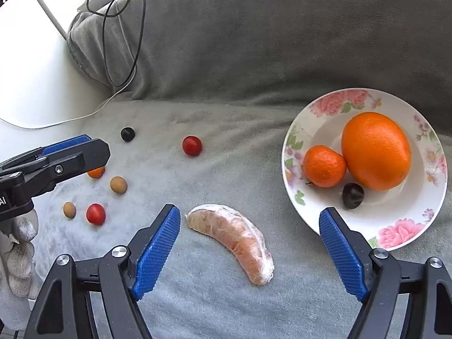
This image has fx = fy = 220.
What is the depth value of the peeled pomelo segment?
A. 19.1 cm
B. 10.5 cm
A
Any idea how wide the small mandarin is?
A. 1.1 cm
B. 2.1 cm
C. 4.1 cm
C
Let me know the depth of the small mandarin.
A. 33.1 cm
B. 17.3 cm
B
